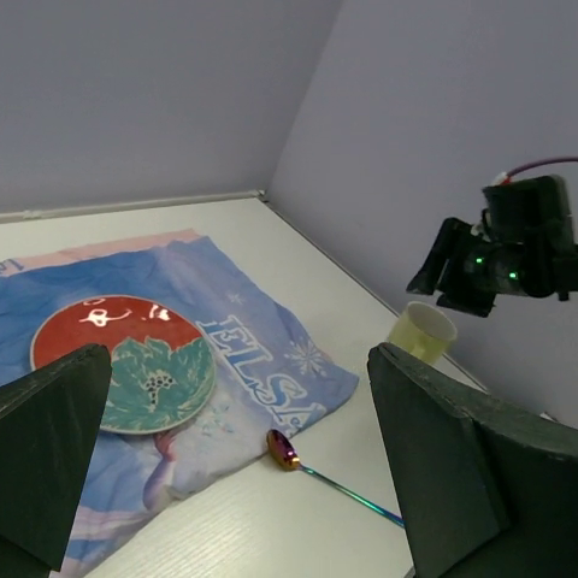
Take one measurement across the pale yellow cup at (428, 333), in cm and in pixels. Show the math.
Physical size: about 7.8 cm
Opposite edges: (400, 317), (449, 346)
Apparent size = sqrt((449 - 400)^2 + (346 - 317)^2) = 57 px
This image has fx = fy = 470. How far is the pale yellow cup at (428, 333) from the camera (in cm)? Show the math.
Depth = focal length * physical size / apparent size = 470 * 7.8 / 57 = 64.3 cm
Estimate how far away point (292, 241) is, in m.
0.972
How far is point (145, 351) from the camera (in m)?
0.595
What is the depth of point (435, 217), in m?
0.855
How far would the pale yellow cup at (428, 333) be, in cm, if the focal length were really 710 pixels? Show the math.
Depth = focal length * physical size / apparent size = 710 * 7.8 / 57 = 97.2 cm
